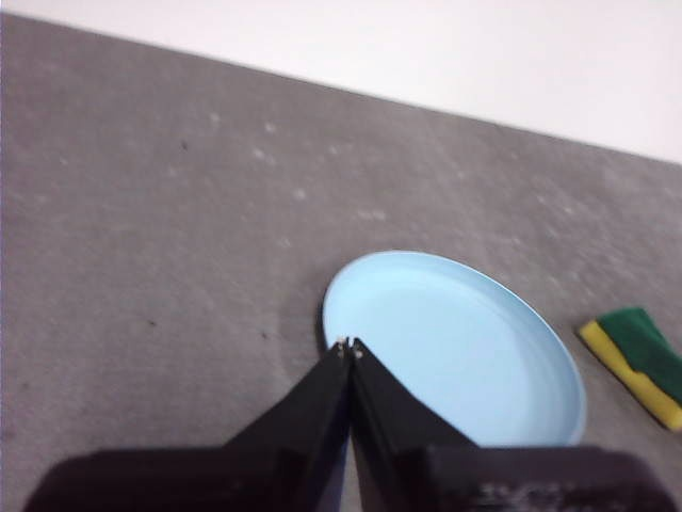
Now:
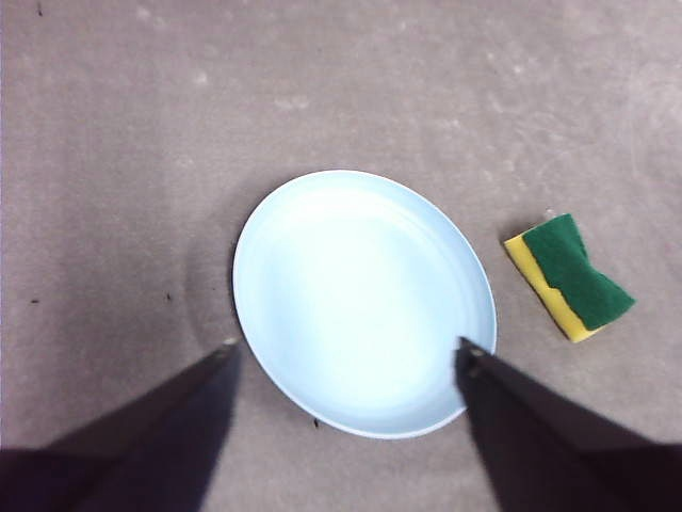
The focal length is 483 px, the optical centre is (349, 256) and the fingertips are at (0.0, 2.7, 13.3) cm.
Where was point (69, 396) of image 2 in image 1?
[171, 399]
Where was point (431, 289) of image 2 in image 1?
[510, 361]
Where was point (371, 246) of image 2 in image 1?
[449, 318]
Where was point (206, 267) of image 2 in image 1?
[297, 317]
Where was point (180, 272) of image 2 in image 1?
[275, 318]
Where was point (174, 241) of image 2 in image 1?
[271, 296]
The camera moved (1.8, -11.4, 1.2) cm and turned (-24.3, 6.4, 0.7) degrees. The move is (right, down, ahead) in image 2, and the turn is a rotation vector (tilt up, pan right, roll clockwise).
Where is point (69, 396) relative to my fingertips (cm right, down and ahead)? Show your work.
In image 1: (171, 399)
Lens distortion: small
Without the rotation = (171, 399) rotated by (24.3, -6.4, -0.7) degrees = (114, 194)
Parallax in y = 194 - 396 = -202 px
Pixels from centre = 194 - 256 = -62 px
Depth = (focal length * move down - pixels from centre * move ahead) / parallax = (483 * (-11.4) - (-62) * 1.2) / (-202) = (-5506.2 - (-74.4)) / (-202) = -5431.8 / (-202) = 26.9 cm
Right of the camera ≈ -15.4 cm
Down from the camera ≈ 7.7 cm
Offset = (right, down, depth) - fingertips = (-15.4, 7.7, 26.9) - (0.0, 2.7, 13.3) = (-15.4, 5.0, 13.6) cm
Between the fingers? no
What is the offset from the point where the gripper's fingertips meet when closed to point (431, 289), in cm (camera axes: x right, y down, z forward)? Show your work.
In image 1: (510, 361)
Lens distortion: small
Without the rotation = (510, 361) rotated by (24.3, -6.4, -0.7) degrees = (451, 151)
Parallax in y = 151 - 289 = -138 px
Pixels from centre = 151 - 256 = -105 px
Depth = (focal length * move down - pixels from centre * move ahead) / parallax = (483 * (-11.4) - (-105) * 1.2) / (-138) = (-5506.2 - (-126)) / (-138) = -5380.2 / (-138) = 39.0 cm
Right of the camera = (x - centre x) * depth / focal length = (431 - 349) * 39.0 / 483 = 6.6 cm
Down from the camera = (y - centre y) * depth / focal length = (289 - 256) * 39.0 / 483 = 2.7 cm
Offset = (right, down, depth) - fingertips = (6.6, 2.7, 39.0) - (0.0, 2.7, 13.3) = (6.6, 0.0, 25.7) cm
Between the fingers? no
